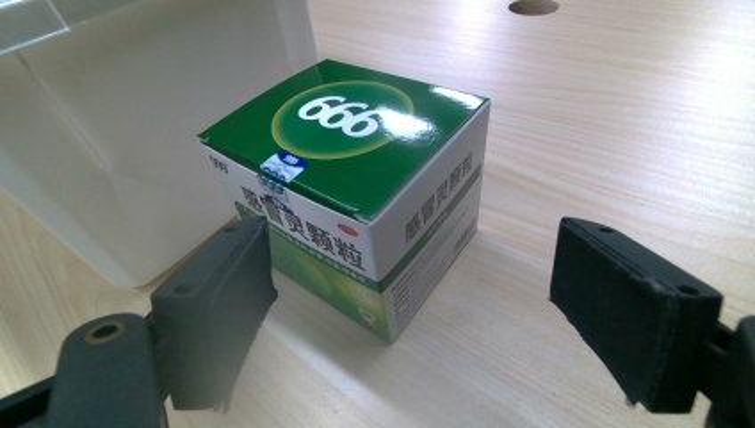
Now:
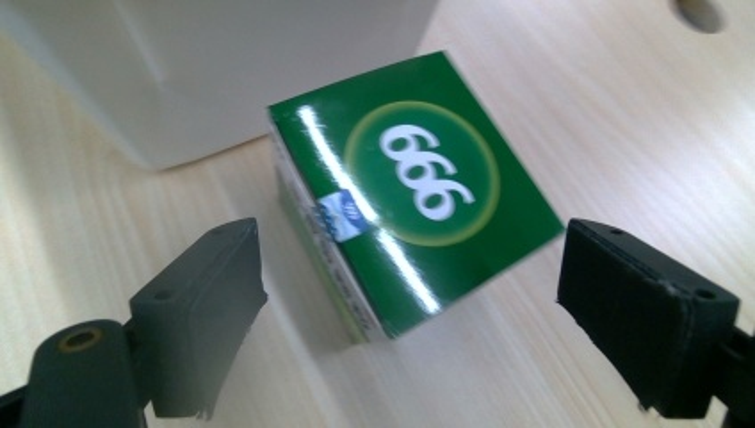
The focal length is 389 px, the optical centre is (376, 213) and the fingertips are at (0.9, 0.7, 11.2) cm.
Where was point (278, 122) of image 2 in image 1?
[210, 140]
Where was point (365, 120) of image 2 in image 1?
[280, 110]
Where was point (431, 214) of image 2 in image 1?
[361, 134]
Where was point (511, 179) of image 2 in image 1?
[418, 91]
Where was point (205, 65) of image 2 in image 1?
[142, 141]
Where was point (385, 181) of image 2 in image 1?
[312, 132]
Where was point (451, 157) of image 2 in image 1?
[361, 100]
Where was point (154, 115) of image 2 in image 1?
[114, 208]
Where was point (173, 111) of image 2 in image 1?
[131, 202]
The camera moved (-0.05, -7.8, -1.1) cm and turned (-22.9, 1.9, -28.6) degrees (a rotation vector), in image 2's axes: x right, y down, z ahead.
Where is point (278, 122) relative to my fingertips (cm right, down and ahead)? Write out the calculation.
Same point in image 1: (210, 140)
Lens distortion: small
Corrected for the turn = (210, 140) rotated by (22.9, -1.9, 28.6) degrees = (268, -141)
Parallax in y = -141 - 122 = -263 px
Pixels from centre = -141 - 213 = -354 px
Depth = (focal length * move down - pixels from centre * move ahead) / parallax = (389 * (-7.8) - (-354) * (-1.1)) / (-263) = (-3034.2 - 389.4) / (-263) = -3423.6 / (-263) = 13.0 cm
Right of the camera = (x - centre x) * depth / focal length = (278 - 376) * 13.0 / 389 = -3.3 cm
Down from the camera = (y - centre y) * depth / focal length = (122 - 213) * 13.0 / 389 = -3.0 cm
Offset = (right, down, depth) - fingertips = (-3.3, -3.0, 13.0) - (0.9, 0.7, 11.2) = (-4.2, -3.7, 1.8) cm
Would closing now pinch that exact spot? no
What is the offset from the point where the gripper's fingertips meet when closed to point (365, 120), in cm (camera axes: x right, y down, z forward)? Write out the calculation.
Same point in image 1: (280, 110)
Lens distortion: small
Corrected for the turn = (280, 110) rotated by (22.9, -1.9, 28.6) degrees = (363, -133)
Parallax in y = -133 - 120 = -253 px
Pixels from centre = -133 - 213 = -346 px
Depth = (focal length * move down - pixels from centre * move ahead) / parallax = (389 * (-7.8) - (-346) * (-1.1)) / (-253) = (-3034.2 - 380.6) / (-253) = -3414.8 / (-253) = 13.5 cm
Right of the camera = (x - centre x) * depth / focal length = (365 - 376) * 13.5 / 389 = -0.4 cm
Down from the camera = (y - centre y) * depth / focal length = (120 - 213) * 13.5 / 389 = -3.2 cm
Offset = (right, down, depth) - fingertips = (-0.4, -3.2, 13.5) - (0.9, 0.7, 11.2) = (-1.3, -3.9, 2.3) cm
Would closing now pinch that exact spot? no
